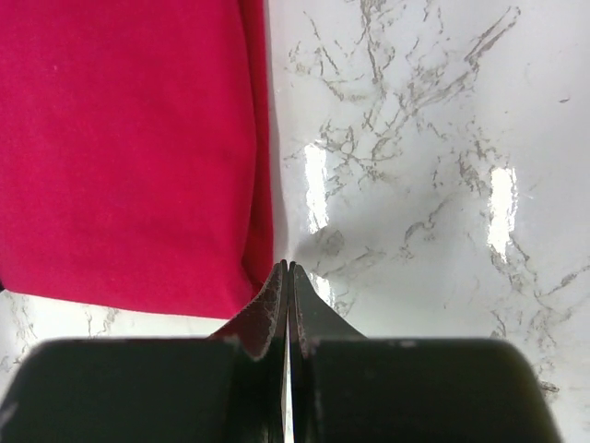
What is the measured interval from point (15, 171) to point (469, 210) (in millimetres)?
215

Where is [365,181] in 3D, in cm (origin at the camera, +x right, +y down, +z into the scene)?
(2.8, -1.6, 13.8)

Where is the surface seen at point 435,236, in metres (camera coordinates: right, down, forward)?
(0.053, 0.005, 0.133)

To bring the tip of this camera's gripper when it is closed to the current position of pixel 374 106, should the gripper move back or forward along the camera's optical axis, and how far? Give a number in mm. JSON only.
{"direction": "back", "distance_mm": 19}

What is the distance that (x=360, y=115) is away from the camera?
0.132m

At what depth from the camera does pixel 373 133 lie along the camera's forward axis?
0.132 meters

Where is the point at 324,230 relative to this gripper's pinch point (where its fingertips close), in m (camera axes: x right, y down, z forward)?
(0.015, -0.017, 0.001)

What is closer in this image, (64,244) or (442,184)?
(442,184)

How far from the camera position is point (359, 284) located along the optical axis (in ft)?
0.493

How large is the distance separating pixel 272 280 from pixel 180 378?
9.2 centimetres

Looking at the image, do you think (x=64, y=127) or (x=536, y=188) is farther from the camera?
(x=64, y=127)

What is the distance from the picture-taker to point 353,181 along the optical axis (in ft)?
0.458

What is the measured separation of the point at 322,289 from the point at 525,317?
0.077m

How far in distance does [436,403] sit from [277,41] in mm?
137

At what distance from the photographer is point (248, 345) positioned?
0.072m

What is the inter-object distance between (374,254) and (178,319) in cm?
11.6

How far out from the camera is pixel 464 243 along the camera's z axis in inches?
5.13

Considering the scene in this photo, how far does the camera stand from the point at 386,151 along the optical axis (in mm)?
132

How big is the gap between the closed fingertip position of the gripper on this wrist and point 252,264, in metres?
0.018

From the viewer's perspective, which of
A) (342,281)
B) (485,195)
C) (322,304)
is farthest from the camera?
(342,281)

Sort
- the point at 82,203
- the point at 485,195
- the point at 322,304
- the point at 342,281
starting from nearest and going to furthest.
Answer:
the point at 322,304 < the point at 485,195 < the point at 342,281 < the point at 82,203

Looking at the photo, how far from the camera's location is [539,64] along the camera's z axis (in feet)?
0.356

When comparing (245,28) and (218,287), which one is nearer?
(245,28)

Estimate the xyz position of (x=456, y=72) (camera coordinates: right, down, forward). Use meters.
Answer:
(0.054, -0.049, 0.117)

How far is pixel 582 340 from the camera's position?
12.4 centimetres

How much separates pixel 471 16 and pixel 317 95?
0.055 m

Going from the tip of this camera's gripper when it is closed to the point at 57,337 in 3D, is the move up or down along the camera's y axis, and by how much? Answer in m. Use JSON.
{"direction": "down", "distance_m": 0.059}
